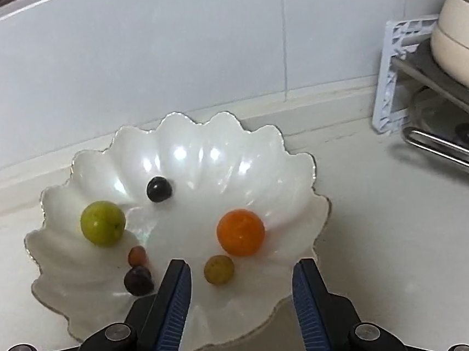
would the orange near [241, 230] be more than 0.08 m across No
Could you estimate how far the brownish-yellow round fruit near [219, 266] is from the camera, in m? About 0.288 m
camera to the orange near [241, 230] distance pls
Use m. About 0.302 m
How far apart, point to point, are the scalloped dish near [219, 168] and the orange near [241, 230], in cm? About 10.6 cm
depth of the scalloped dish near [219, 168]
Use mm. About 388 mm
